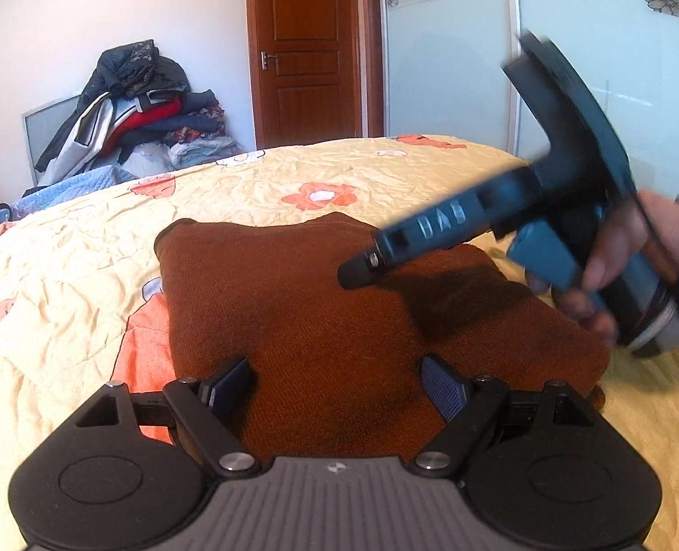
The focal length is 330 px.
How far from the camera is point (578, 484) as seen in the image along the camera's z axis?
42 millimetres

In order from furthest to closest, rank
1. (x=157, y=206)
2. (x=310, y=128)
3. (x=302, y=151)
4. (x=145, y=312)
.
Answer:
(x=310, y=128) → (x=302, y=151) → (x=157, y=206) → (x=145, y=312)

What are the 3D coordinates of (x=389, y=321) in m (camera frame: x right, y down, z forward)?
(0.024, 0.023, 0.161)

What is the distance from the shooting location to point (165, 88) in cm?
155.7

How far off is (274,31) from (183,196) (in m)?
2.43

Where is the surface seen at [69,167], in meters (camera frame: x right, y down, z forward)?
(-1.508, -0.620, 1.343)

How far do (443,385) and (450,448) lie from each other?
4.9 cm

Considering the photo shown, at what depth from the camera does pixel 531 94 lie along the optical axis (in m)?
0.11

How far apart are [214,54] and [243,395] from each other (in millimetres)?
2698

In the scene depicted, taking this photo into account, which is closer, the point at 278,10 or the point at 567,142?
the point at 567,142

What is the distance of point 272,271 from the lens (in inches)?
8.15

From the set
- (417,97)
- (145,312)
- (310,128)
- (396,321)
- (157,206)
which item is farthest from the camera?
(310,128)

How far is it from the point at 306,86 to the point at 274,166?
2.30 meters

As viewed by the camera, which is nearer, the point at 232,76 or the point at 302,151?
the point at 302,151

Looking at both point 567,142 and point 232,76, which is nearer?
point 567,142

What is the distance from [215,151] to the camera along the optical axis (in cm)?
194.0

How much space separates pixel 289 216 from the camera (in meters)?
0.37

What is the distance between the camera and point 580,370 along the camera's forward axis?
0.12 m

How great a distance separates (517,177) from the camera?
111 mm

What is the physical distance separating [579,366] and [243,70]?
2.75 meters

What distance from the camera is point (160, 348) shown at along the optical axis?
206 mm

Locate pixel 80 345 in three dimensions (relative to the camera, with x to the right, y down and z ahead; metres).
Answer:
(-0.206, 0.054, 0.202)

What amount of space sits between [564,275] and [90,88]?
7.696 feet
